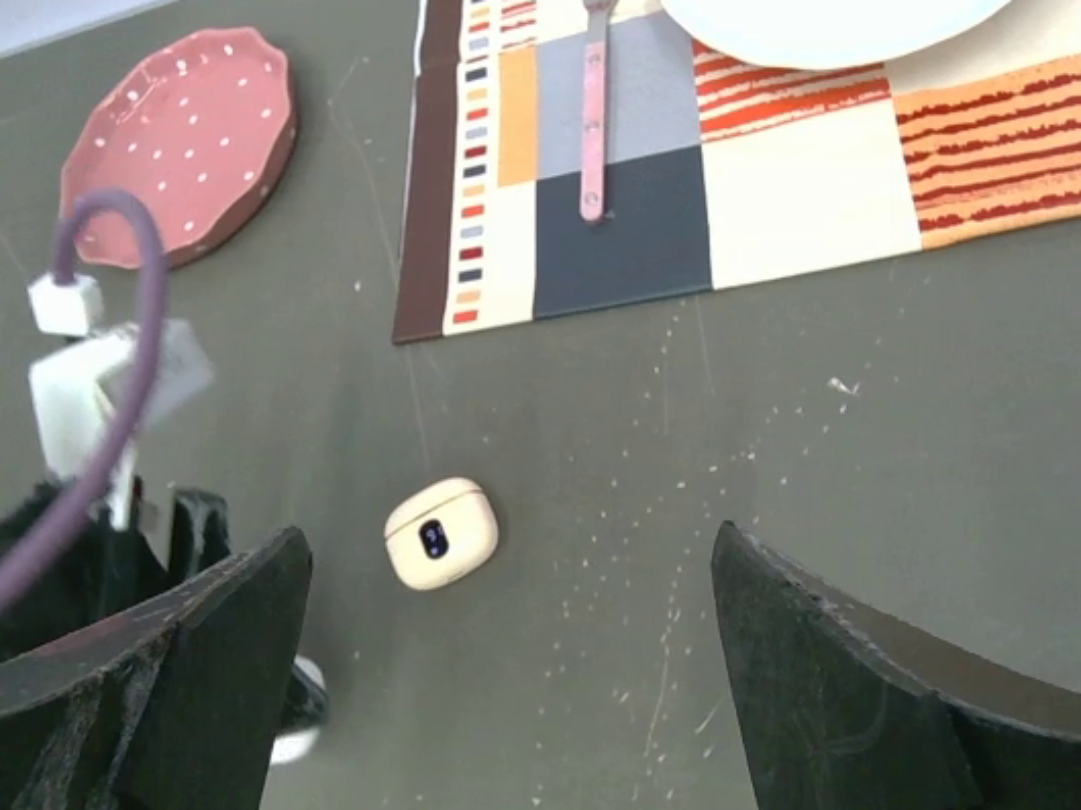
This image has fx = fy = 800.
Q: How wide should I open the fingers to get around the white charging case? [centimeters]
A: 5.3cm
